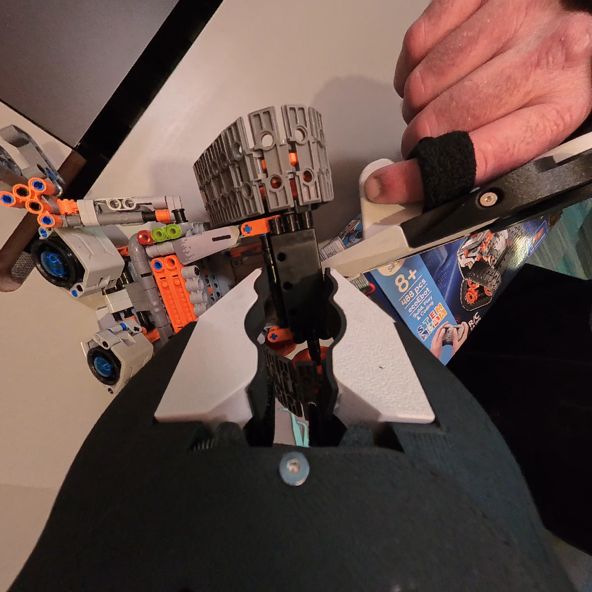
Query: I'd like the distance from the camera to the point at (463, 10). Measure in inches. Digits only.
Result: 4.4
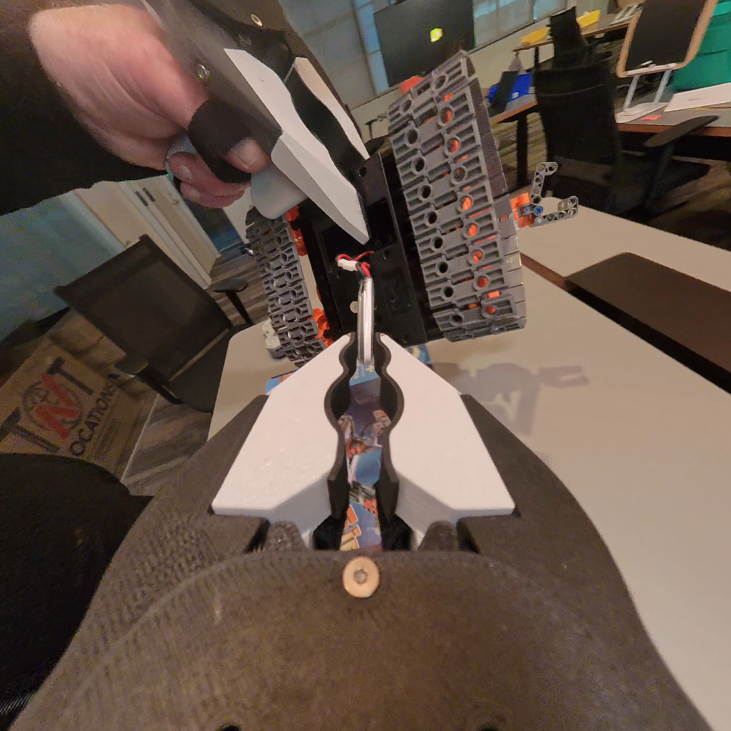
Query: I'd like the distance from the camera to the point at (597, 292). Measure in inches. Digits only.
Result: 16.3
